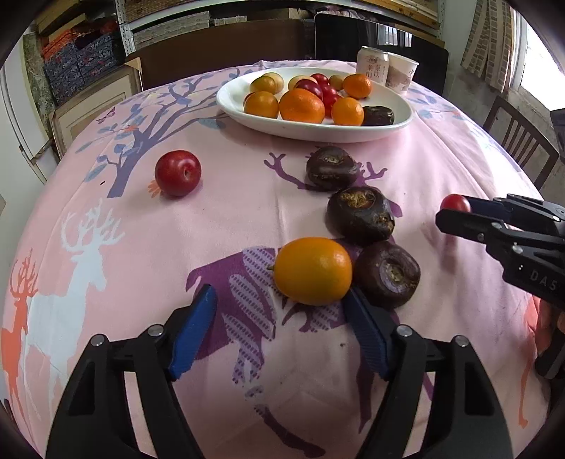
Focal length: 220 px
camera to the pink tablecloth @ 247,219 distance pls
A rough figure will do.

around 152 mm

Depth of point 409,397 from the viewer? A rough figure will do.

around 40 mm

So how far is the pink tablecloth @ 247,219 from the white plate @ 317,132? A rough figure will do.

around 95 mm

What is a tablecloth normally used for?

It is used to cover and protect a table.

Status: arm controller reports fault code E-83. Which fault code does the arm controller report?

The arm controller reports fault code E-83.

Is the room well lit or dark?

Well lit

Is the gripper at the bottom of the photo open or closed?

It is open

